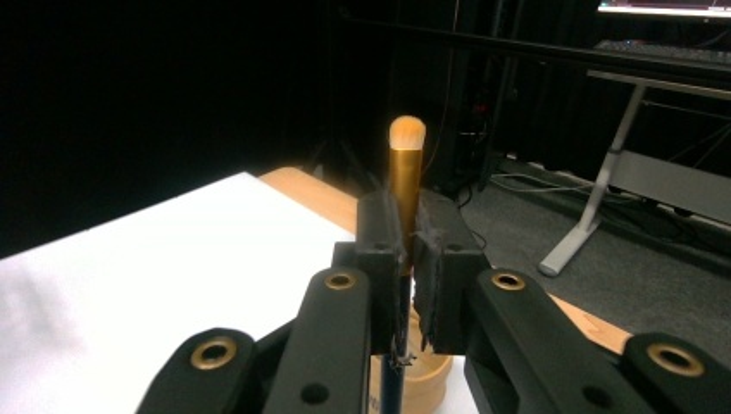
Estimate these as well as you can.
1. What's the distance from my viewpoint to the brush at (406, 159)?
A: 0.15m
B: 0.05m
C: 0.09m
D: 0.26m
C
2. Which one is deeper in the image, pixel (378, 145) or the pot at (428, 376)?
A: pixel (378, 145)
B: the pot at (428, 376)
A
3. Depth-wise, pixel (118, 263) or pixel (657, 204): which comes first?
A: pixel (118, 263)
B: pixel (657, 204)
A
4. Depth estimate for pixel (611, 197), please.
A: 3.30m
B: 1.87m
B
5. Can you tell me whether pixel (662, 214) or pixel (659, 33) is closer to the camera?
A: pixel (659, 33)
B: pixel (662, 214)
A
6. Pixel (595, 111) — depth?
A: 1.82m
B: 0.97m
A
7. How far do you reckon pixel (595, 111) is from the pot at (428, 376)?
A: 3.76m
B: 7.12m
C: 1.98m
C
8. The brush at (406, 159) and pixel (659, 33): distance?
A: 0.63m
B: 1.09m
C: 1.88m
C
